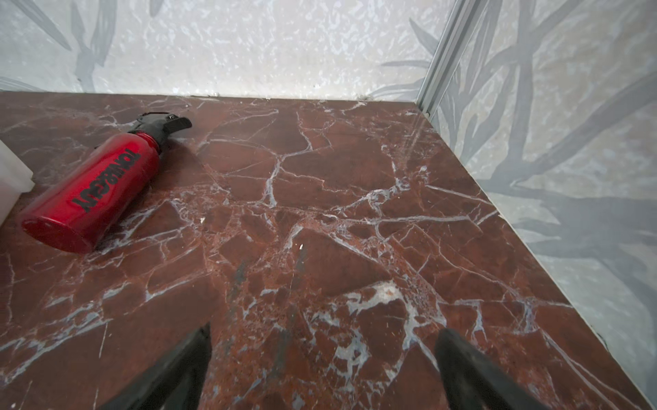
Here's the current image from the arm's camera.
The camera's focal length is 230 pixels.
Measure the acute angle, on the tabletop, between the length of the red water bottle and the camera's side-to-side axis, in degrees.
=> 83
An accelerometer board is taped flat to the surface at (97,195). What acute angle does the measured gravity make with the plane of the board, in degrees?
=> 45
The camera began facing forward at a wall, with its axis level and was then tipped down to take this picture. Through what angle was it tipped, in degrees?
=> 48
